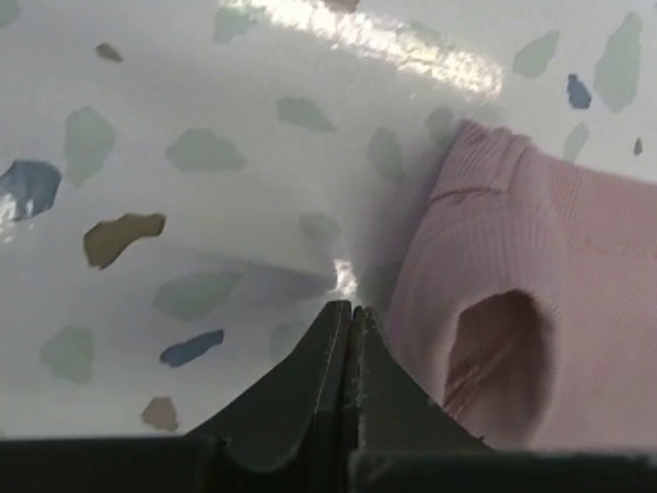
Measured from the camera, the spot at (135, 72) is 0.135 meters away.
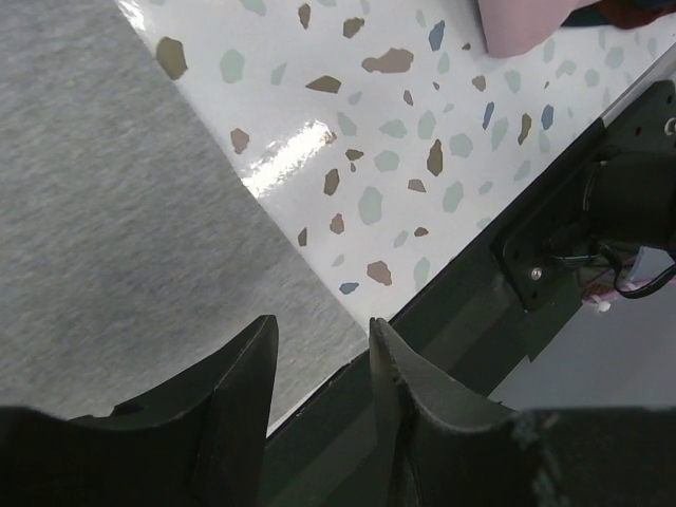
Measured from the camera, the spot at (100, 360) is 0.185 meters away.
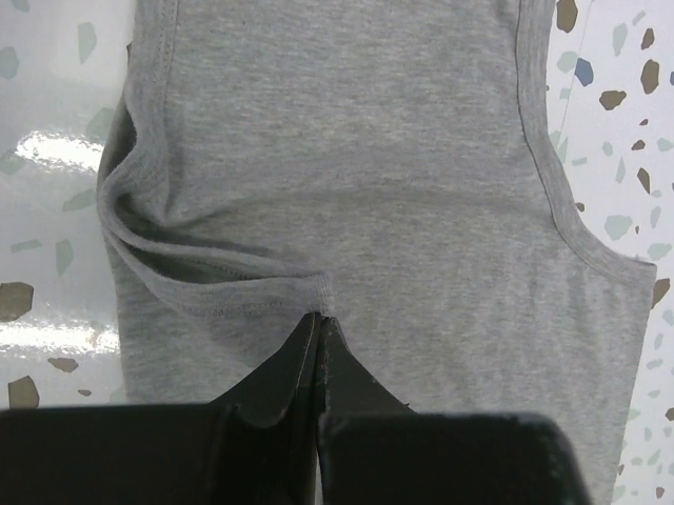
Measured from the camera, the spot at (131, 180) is 0.165 meters away.
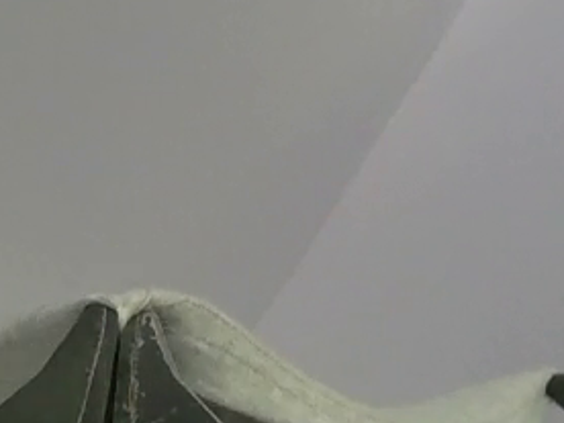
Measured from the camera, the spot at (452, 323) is 0.956 meters away.
